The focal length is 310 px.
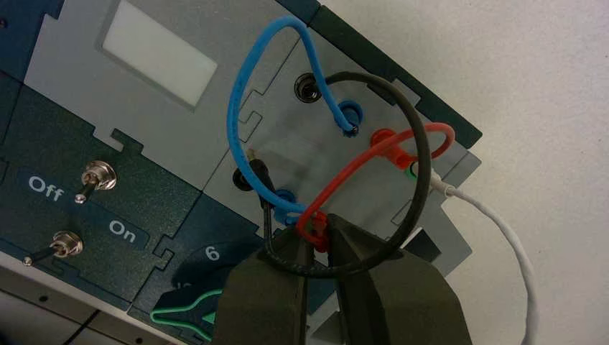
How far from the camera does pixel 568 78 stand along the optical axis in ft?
0.70

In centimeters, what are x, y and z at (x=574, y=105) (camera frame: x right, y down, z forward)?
(20.0, -5.0, 22.1)

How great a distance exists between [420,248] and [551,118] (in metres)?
0.15

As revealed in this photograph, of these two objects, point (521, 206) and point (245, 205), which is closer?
point (245, 205)

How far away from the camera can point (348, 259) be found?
0.10 m

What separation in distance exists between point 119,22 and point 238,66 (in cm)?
5.6

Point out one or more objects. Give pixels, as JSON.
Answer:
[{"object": "red wire", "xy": [359, 158]}]

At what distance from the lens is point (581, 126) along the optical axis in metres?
0.23

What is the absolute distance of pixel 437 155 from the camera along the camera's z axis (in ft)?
0.48

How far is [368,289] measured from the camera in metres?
0.08

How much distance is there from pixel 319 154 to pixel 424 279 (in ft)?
0.29

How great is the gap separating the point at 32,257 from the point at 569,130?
1.174ft

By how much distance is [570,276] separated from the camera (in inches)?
10.98

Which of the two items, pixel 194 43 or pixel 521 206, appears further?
pixel 521 206

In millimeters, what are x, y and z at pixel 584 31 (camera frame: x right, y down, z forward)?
(189, -95, 202)

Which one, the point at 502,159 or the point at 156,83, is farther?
the point at 502,159

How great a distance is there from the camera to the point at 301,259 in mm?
90

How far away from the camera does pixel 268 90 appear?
144 millimetres
